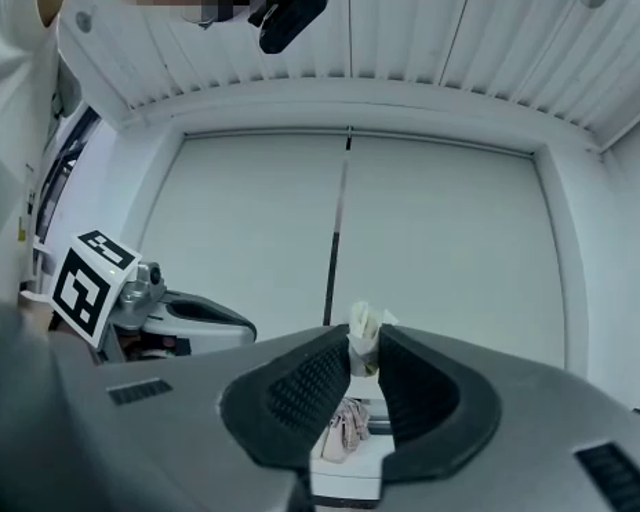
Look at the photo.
Prompt: Say the depth of the surface at (444,61).
A. 0.20 metres
B. 0.44 metres
C. 0.96 metres
Response: C

Prompt: What's the depth to the surface at (458,48)?
A. 0.38 metres
B. 1.77 metres
C. 0.82 metres
D. 3.81 metres
Response: C

Prompt: Estimate the distance between the camera and the surface at (231,72).
A. 0.95 metres
B. 2.30 metres
C. 1.47 metres
D. 0.61 metres
Response: C

